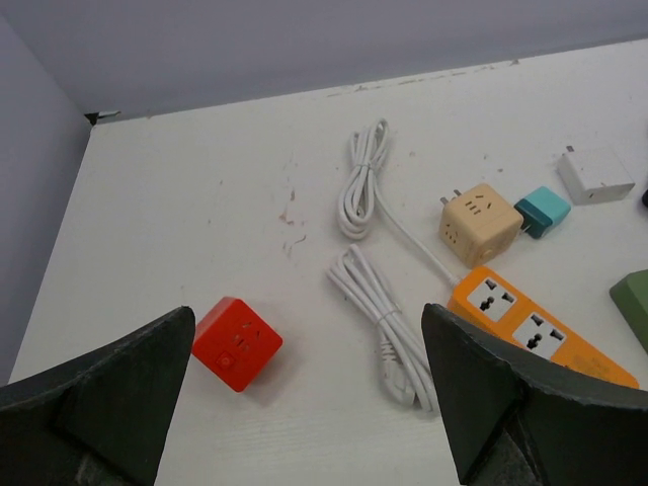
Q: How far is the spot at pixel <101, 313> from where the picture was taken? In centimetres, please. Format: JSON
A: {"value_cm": 44.1}
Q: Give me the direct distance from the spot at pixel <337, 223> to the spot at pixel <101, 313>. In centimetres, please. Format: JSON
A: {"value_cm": 28.6}
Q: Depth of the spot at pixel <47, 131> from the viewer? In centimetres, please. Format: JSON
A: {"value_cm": 56.2}
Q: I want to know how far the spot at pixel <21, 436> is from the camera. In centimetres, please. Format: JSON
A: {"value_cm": 6.2}
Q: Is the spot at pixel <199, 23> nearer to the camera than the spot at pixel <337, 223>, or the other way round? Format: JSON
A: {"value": "spot at pixel <337, 223>"}
